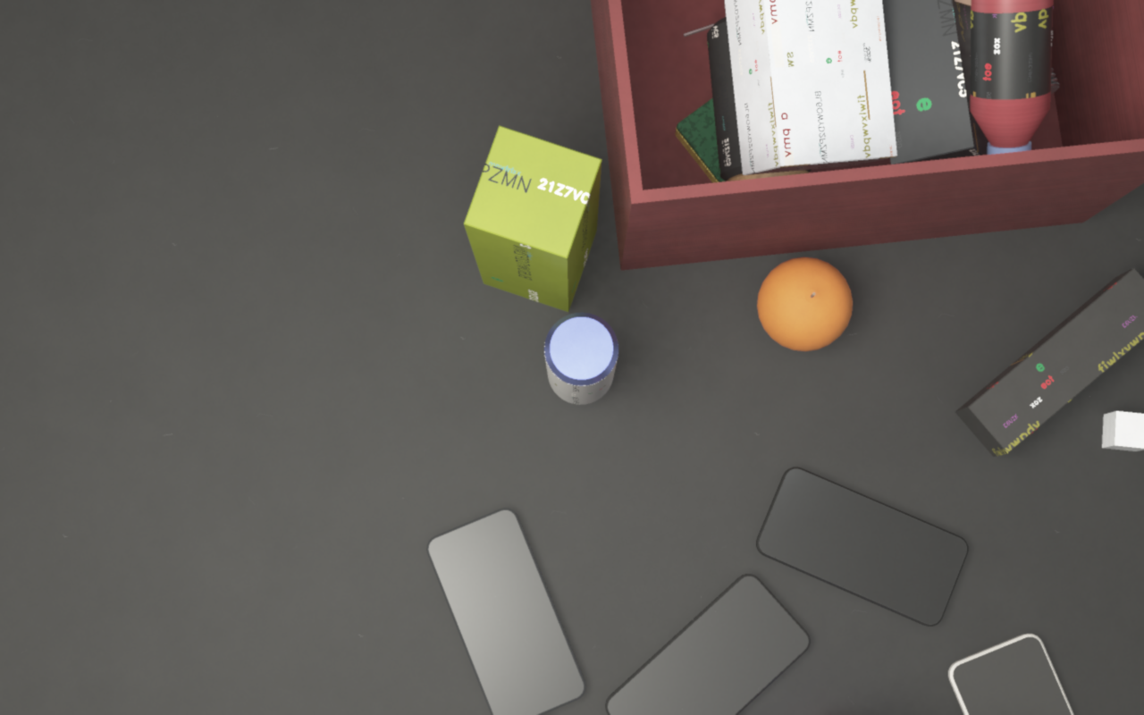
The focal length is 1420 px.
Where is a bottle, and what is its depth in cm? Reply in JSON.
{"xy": [1010, 70], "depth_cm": 96.3}
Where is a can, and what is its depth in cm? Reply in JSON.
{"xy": [581, 357], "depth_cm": 100.7}
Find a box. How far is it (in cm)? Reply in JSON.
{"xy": [1058, 365], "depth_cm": 110.1}
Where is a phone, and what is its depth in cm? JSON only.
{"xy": [717, 657], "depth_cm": 110.1}
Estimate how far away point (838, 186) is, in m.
0.947
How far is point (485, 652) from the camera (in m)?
1.102
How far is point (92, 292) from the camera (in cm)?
115.1
